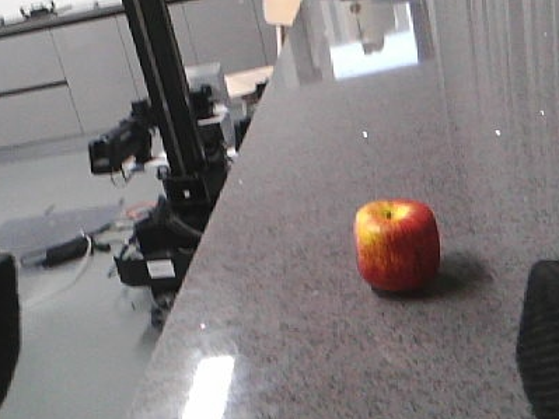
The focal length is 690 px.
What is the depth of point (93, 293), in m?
2.510
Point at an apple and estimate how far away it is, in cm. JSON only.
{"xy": [397, 233], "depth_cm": 52.5}
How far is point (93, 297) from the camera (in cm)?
247.6
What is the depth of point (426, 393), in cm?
44.1
